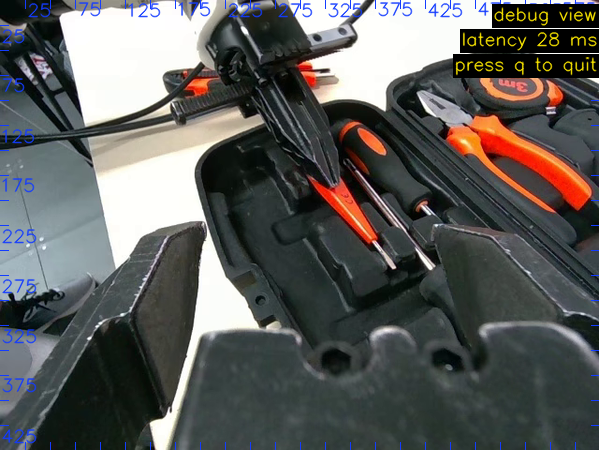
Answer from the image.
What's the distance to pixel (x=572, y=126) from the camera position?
240 mm

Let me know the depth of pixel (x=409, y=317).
182 mm

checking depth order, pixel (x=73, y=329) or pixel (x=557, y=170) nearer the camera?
pixel (x=73, y=329)

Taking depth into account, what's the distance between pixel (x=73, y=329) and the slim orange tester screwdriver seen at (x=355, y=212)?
172 mm

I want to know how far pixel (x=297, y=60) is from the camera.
219 mm

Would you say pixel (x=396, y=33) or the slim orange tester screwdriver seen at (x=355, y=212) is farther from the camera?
pixel (x=396, y=33)

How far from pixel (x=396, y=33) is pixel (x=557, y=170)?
229 mm

